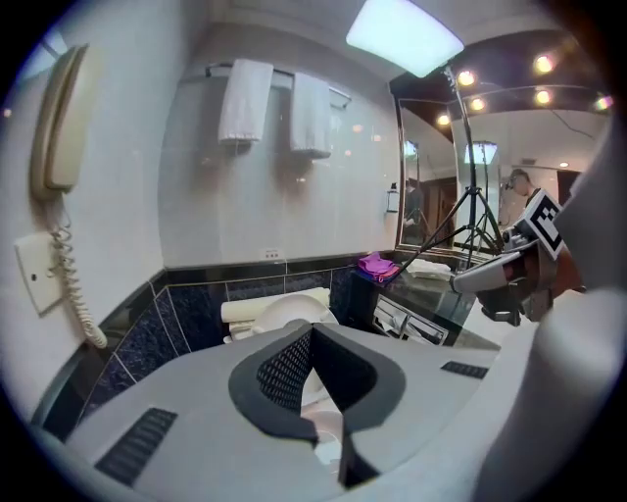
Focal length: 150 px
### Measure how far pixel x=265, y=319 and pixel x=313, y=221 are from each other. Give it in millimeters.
408 millimeters

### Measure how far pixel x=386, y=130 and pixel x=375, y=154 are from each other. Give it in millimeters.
217 millimeters

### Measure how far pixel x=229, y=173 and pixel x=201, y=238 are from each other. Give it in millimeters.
244 millimeters

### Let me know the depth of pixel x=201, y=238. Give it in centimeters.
44.0 centimeters

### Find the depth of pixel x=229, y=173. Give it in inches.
17.1 inches

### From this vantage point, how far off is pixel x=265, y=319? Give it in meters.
0.390 meters

